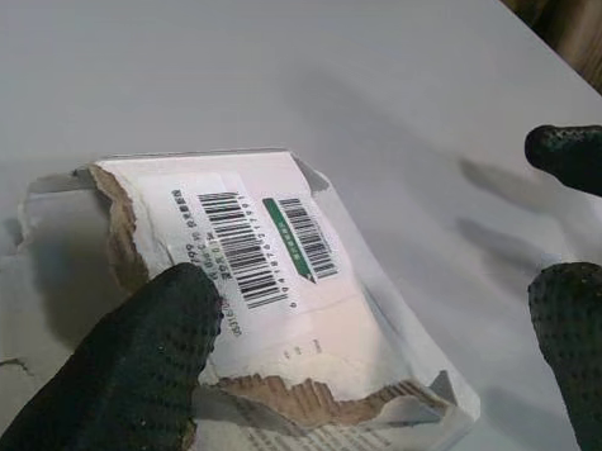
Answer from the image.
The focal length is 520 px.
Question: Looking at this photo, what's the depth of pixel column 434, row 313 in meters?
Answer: 0.199 meters

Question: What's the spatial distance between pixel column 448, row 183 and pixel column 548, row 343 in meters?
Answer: 0.192 meters

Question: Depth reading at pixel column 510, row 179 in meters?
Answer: 0.316 meters

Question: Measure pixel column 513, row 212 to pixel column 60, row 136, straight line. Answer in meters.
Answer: 0.233 meters

